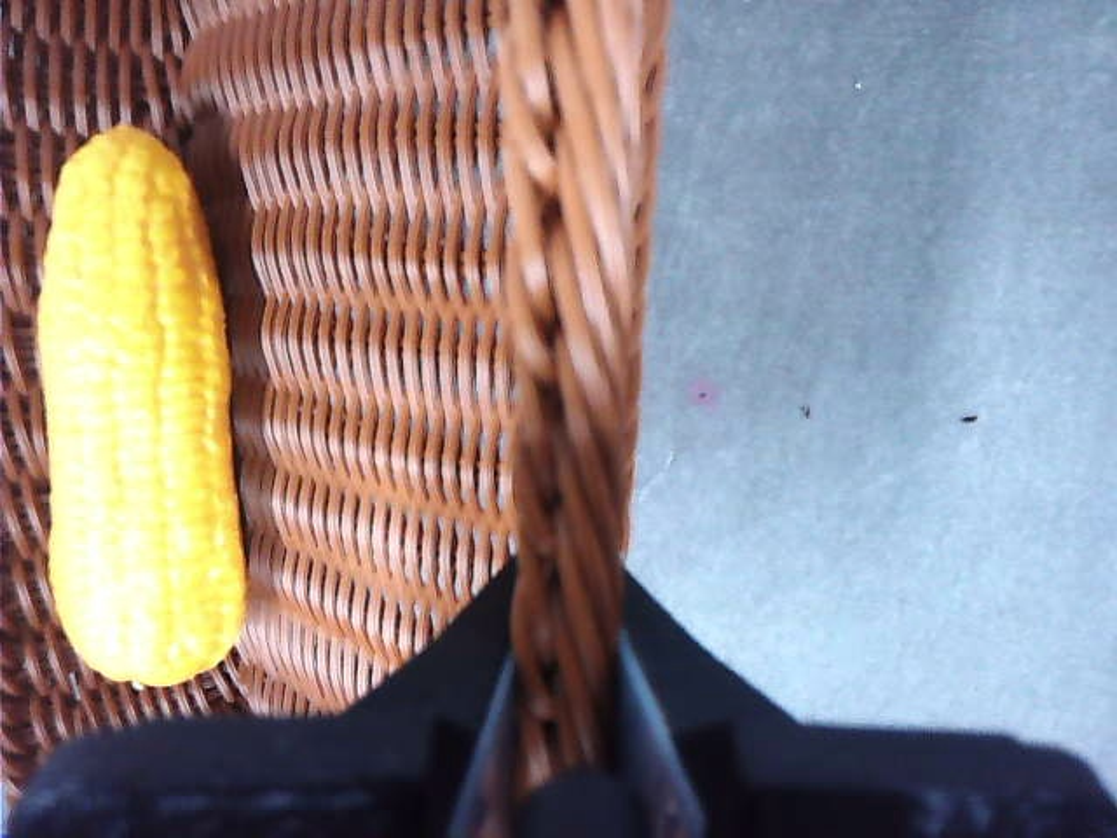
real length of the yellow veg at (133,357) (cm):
14
